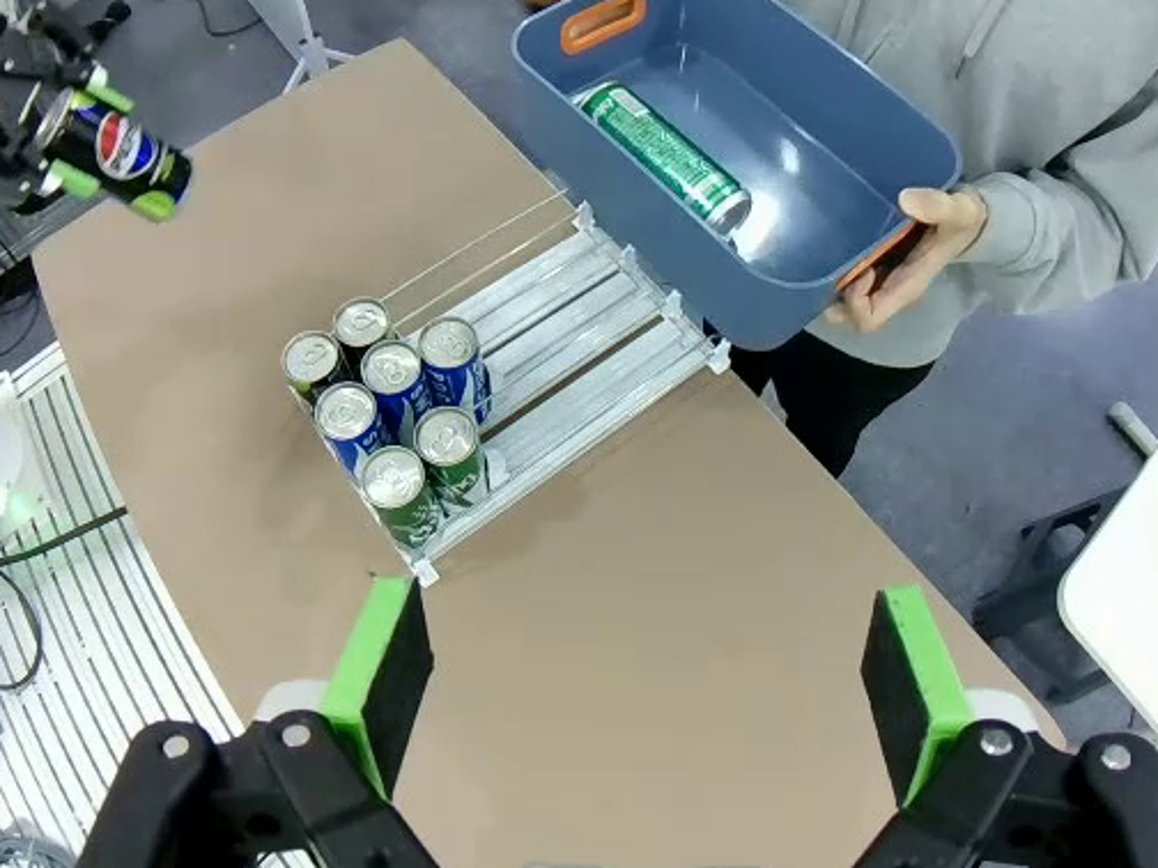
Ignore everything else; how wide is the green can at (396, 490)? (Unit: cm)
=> The real width of the green can at (396, 490) is roughly 4.8 cm.
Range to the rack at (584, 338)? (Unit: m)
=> The estimated depth of the rack at (584, 338) from the camera is 0.853 m.
